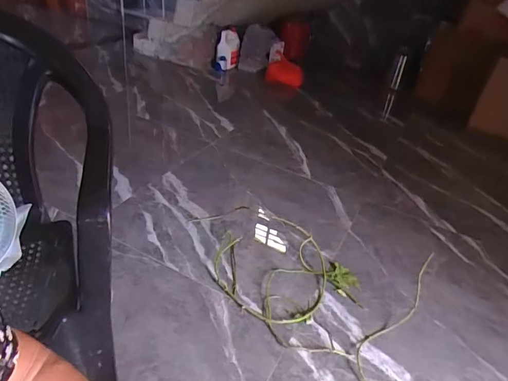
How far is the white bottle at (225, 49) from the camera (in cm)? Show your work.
Endpoints: (229, 27), (225, 71)
Physical size ≈ 16.7 cm
Size in the image = sqrt((229 - 225)^2 + (71 - 27)^2) = 44 px
Focal length ≈ 390 px
Depth = focal length * physical size / size in the image = 390 * 16.7 / 44 = 148.0 cm
